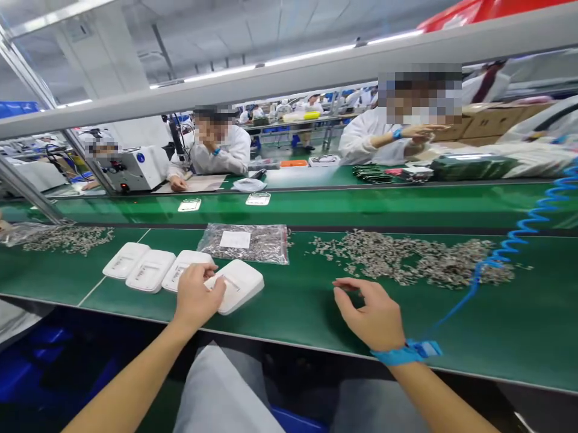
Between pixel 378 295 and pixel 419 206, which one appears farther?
pixel 419 206

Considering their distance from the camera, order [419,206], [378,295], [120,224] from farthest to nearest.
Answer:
[419,206]
[120,224]
[378,295]

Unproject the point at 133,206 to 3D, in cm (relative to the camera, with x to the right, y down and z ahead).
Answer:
(-92.5, -8.5, 93.4)

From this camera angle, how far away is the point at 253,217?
4.393ft

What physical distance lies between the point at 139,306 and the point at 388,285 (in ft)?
1.771

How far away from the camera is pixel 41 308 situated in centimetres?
38.6

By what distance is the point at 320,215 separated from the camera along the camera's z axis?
1548mm

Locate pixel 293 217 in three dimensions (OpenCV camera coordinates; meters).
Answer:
(0.027, 0.007, 1.474)

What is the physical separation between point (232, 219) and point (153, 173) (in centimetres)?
66.6

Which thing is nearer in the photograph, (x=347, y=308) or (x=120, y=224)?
(x=347, y=308)

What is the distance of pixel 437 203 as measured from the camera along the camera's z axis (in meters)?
1.755

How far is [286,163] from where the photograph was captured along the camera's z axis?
10.249 ft

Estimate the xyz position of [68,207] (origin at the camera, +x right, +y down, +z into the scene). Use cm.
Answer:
(-175.4, -10.2, 105.5)

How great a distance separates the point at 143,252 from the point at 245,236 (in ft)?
0.953

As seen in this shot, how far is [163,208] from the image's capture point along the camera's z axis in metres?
0.974

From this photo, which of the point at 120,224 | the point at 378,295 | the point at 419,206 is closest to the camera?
the point at 378,295

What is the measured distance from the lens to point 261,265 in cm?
48.4

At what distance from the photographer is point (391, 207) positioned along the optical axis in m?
1.686

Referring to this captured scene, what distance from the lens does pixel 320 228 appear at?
1.646 m

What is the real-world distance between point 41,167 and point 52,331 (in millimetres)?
1522

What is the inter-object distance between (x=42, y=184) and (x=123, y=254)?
1.544 metres

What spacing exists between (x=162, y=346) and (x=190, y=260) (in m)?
0.231
